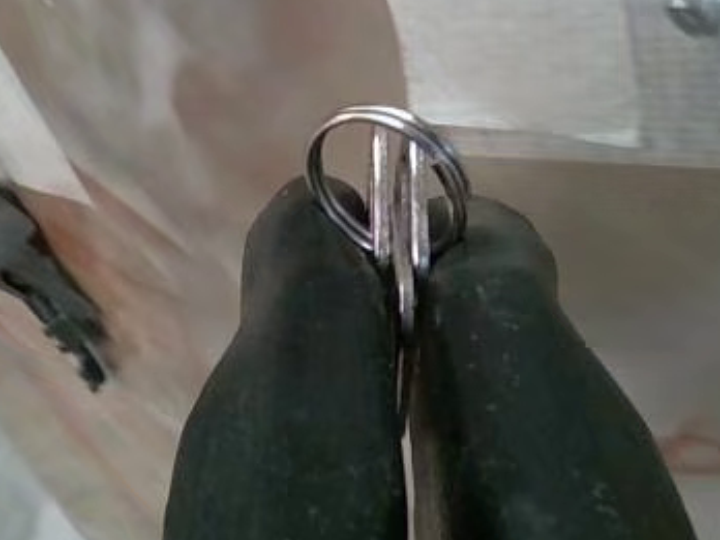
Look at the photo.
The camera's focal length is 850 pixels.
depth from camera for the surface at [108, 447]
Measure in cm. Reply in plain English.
Looking through the camera, the surface at [108, 447] is about 35 cm away.
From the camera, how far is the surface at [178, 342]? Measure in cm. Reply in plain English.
The camera sees the surface at [178, 342] at a depth of 23 cm.
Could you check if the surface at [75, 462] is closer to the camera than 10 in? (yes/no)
no
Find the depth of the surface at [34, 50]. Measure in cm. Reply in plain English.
The surface at [34, 50] has a depth from the camera of 18 cm.
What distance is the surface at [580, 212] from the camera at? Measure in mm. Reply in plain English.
The depth of the surface at [580, 212] is 120 mm.
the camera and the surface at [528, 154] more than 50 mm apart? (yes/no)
yes
